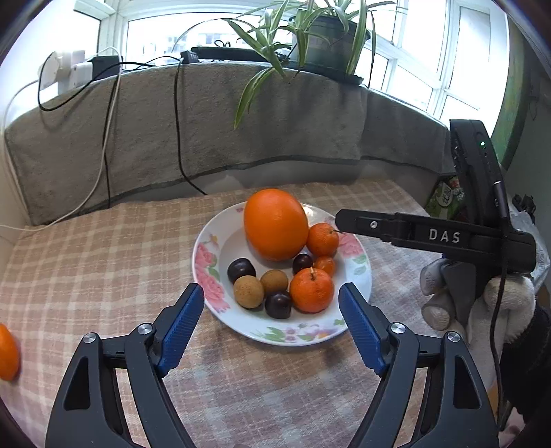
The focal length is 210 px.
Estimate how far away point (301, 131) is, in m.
0.318
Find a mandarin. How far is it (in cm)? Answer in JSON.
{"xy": [322, 239], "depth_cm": 21.3}
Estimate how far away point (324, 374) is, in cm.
14.6
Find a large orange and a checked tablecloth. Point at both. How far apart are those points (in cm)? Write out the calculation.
Large orange: at (275, 224), depth: about 19.6 cm
Checked tablecloth: at (103, 269), depth: about 18.7 cm
Offset across the image: about 20.8 cm
Depth offset = 19.6 - 18.7 = 0.9 cm
Distance = sqrt(offset across the image^2 + depth offset^2) = sqrt(20.8^2 + 0.9^2) = 20.8 cm
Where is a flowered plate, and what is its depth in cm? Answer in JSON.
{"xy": [206, 272], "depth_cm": 18.2}
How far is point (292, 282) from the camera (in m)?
0.186
